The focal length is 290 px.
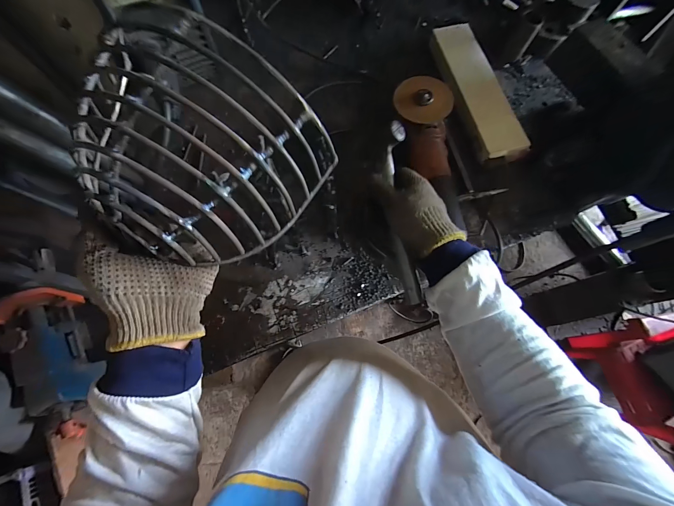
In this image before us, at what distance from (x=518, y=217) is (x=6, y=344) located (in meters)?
1.299

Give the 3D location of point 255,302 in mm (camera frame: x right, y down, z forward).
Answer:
(-125, 76, 446)

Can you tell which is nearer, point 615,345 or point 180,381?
point 180,381

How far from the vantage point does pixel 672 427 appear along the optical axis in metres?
1.044

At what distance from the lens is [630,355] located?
1.085 meters

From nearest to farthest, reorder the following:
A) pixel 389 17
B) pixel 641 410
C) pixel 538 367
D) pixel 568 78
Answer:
1. pixel 538 367
2. pixel 568 78
3. pixel 389 17
4. pixel 641 410

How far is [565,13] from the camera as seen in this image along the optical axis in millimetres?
563

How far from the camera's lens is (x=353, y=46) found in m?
0.607

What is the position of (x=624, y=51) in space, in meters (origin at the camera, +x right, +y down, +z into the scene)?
(0.447, -0.313, 0.452)

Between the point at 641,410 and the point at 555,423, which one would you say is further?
the point at 641,410

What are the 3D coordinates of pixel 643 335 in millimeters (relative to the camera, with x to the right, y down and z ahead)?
(1134, 304, 1079)

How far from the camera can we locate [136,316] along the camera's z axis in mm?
241

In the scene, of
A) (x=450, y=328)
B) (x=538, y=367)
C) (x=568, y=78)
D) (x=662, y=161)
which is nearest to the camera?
(x=538, y=367)

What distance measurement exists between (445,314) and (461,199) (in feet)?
0.820

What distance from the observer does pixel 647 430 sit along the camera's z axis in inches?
42.63

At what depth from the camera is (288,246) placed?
478 mm

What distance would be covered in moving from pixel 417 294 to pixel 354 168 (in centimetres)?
27.4

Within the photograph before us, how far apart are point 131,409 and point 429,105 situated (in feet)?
1.766

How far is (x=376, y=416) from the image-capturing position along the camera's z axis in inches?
10.31

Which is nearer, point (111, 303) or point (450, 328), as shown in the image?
point (111, 303)

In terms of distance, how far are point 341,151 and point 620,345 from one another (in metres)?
1.340

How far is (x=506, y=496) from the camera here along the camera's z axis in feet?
0.608

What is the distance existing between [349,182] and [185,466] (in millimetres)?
447
